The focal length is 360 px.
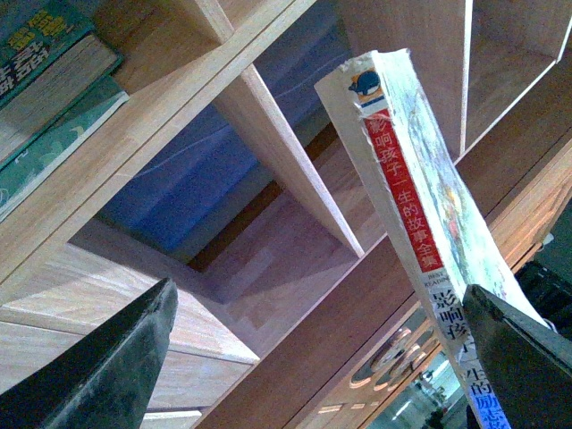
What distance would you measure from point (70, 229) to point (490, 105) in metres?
0.99

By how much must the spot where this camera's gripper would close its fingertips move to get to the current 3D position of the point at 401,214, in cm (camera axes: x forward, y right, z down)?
(0.7, 2.6, -2.3)

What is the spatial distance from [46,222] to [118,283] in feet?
0.85

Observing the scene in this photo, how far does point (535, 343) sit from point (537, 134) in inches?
44.95

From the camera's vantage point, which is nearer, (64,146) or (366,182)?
(366,182)

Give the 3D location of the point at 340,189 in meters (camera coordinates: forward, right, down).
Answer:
(0.947, 0.147, -0.080)

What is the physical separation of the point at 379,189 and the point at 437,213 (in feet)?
0.07

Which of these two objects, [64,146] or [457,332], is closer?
[457,332]

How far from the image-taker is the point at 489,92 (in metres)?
0.94

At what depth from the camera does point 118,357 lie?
0.07 m

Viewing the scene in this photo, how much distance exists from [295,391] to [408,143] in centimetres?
88.8

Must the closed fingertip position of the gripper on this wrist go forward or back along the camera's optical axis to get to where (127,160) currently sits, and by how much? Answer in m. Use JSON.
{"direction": "forward", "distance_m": 0.227}

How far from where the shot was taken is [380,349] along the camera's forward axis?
917 mm

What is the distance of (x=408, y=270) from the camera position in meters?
0.11

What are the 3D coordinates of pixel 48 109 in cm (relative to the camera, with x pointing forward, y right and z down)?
(35.6, -23.9, -11.0)

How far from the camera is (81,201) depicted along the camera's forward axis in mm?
322

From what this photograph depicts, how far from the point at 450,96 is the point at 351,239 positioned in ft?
1.17

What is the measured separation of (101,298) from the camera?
478 millimetres

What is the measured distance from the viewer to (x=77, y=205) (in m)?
0.32

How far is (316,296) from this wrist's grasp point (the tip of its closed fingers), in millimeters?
748

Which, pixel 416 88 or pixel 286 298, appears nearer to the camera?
pixel 416 88

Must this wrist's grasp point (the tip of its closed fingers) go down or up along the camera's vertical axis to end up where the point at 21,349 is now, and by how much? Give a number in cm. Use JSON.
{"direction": "down", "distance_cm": 11.8}

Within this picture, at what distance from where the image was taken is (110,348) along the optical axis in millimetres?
70

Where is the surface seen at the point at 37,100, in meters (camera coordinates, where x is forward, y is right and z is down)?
(0.345, -0.242, -0.116)

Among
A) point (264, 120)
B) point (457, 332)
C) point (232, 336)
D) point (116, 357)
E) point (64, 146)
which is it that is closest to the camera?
point (116, 357)

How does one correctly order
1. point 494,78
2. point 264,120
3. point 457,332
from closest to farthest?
point 457,332 → point 264,120 → point 494,78

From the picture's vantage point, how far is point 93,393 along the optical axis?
64 mm
